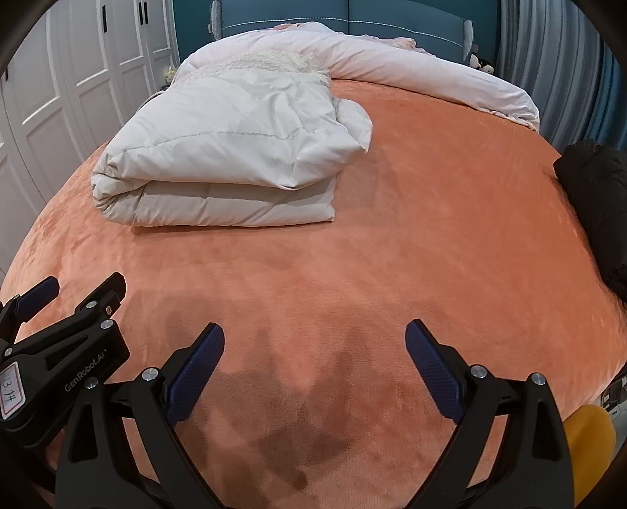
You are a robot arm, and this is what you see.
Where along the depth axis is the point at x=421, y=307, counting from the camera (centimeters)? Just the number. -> 16.9
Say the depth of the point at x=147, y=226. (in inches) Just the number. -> 8.2
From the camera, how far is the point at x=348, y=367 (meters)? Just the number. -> 0.144
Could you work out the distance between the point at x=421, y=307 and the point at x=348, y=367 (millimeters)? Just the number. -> 73
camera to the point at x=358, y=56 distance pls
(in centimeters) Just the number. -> 60.9
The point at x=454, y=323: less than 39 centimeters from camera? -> Yes
